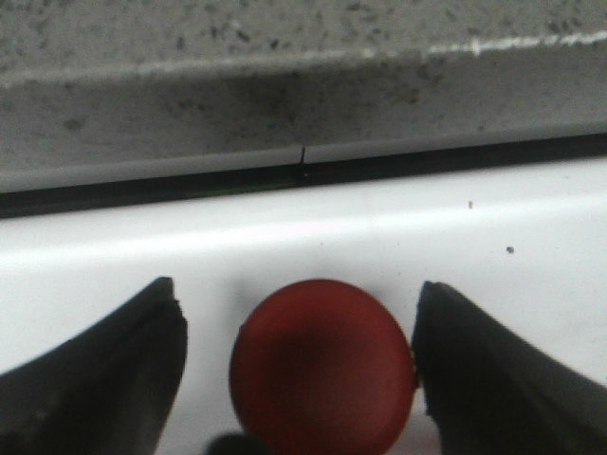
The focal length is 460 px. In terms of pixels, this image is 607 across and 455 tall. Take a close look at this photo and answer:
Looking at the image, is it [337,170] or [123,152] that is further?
[337,170]

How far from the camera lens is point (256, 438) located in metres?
0.090

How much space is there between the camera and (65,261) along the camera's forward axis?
0.175 meters

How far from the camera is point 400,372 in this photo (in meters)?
0.096

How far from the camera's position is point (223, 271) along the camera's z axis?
177 millimetres

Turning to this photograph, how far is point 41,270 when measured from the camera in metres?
0.173

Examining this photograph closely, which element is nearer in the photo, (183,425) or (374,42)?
(374,42)

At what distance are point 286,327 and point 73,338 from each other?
0.132 feet

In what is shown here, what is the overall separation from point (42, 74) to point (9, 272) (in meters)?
0.111

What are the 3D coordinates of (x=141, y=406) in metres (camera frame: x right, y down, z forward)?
(-0.030, 0.037, 0.087)

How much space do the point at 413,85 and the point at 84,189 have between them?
0.437ft

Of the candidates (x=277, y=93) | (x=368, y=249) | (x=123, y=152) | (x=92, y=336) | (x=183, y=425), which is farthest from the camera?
(x=368, y=249)

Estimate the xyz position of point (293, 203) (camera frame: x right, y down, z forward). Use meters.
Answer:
(-0.004, -0.001, 0.187)

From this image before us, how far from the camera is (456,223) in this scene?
187 mm

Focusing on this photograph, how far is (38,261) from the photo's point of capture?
17.4cm

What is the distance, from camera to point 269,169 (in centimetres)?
18.8

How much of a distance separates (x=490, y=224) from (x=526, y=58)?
98 millimetres

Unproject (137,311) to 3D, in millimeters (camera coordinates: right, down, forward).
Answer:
(-33, 21, 92)

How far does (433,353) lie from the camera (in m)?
0.100

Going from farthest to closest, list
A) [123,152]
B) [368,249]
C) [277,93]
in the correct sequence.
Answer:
[368,249] > [123,152] > [277,93]

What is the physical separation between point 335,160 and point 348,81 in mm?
85

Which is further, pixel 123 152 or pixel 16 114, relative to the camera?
pixel 123 152

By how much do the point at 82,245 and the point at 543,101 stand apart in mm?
162
